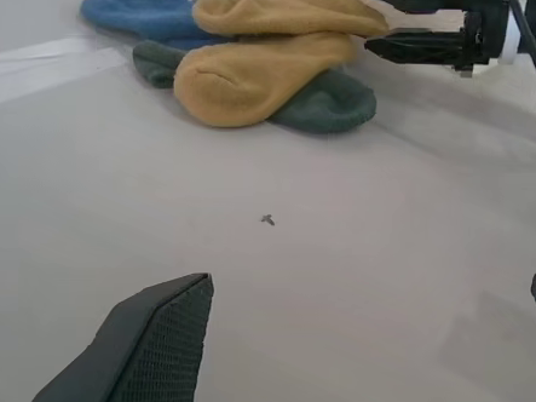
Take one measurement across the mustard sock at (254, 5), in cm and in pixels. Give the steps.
Physical size ~ 15.1 cm
Edge pixels: (194, 5), (368, 6)
Size in the image = sqrt((368 - 194)**2 + (6 - 5)**2) = 174 px
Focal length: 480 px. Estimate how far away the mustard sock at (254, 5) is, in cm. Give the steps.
Depth = focal length * physical size / size in the image = 480 * 15.1 / 174 = 41.7 cm
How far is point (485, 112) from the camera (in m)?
0.402
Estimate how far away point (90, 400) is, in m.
0.060
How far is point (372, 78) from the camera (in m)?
0.411
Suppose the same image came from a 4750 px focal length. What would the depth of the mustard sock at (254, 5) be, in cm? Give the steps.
Depth = focal length * physical size / size in the image = 4750 * 15.1 / 174 = 412.2 cm
